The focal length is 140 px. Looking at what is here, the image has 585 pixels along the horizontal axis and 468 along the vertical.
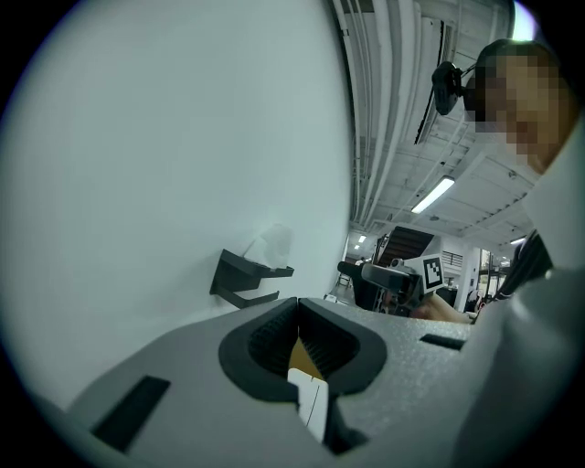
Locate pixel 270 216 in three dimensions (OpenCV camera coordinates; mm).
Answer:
(-62, -46, 365)

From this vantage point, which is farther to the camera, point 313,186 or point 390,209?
point 390,209

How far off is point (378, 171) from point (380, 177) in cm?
13.3

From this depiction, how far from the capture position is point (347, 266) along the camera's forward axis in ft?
0.936

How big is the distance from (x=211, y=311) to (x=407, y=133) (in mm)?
2050

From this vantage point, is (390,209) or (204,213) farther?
(390,209)

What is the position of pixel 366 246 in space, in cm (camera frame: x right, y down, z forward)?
(299.4, 54.5, 528.7)

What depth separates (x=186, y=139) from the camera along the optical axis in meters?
0.138

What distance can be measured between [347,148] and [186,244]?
1.607 m

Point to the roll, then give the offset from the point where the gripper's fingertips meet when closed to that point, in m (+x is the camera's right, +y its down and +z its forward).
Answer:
(271, 242), offset (-0.057, -0.031, 0.203)

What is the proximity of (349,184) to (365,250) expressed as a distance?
4.389 meters

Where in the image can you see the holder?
(245, 276)

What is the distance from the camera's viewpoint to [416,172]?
170.2 cm

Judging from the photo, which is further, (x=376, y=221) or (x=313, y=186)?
(x=376, y=221)

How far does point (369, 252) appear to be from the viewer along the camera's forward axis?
5.365 m

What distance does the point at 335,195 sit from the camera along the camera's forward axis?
1099 millimetres

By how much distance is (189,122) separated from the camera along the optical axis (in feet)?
0.431

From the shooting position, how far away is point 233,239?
269 millimetres

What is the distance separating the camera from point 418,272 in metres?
0.197
